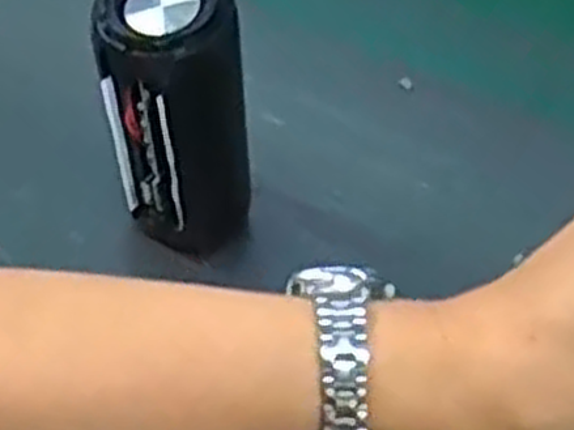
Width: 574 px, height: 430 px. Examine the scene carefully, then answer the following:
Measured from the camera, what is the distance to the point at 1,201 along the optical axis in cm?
58.0

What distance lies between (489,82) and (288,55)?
4.65 inches

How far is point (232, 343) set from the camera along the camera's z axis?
11.38 inches

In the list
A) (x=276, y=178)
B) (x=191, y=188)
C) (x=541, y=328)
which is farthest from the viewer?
(x=276, y=178)

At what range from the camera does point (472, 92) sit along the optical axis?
619mm

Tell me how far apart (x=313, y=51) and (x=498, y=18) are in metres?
0.12

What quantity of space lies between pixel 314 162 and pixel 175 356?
33.1 centimetres

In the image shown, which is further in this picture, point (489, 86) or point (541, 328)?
point (489, 86)

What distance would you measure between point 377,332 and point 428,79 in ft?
1.16

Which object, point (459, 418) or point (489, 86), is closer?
point (459, 418)

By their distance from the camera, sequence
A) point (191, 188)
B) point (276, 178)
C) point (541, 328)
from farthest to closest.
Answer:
1. point (276, 178)
2. point (191, 188)
3. point (541, 328)

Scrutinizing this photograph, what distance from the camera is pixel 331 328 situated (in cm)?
29.3

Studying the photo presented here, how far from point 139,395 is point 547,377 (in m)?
0.11

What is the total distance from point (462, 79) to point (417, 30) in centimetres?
3.9

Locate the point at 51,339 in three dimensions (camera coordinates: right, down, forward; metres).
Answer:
(-0.064, 0.034, 0.281)

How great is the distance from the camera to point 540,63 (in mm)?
626

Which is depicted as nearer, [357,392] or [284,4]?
[357,392]

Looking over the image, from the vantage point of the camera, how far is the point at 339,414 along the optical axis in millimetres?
294

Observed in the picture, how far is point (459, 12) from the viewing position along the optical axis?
63.9cm

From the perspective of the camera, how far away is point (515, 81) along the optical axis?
621 millimetres

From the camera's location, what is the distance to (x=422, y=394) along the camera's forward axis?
0.943 feet

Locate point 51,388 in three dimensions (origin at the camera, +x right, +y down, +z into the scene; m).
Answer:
(-0.064, 0.047, 0.279)

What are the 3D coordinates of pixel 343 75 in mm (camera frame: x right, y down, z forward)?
(32, -81, 612)
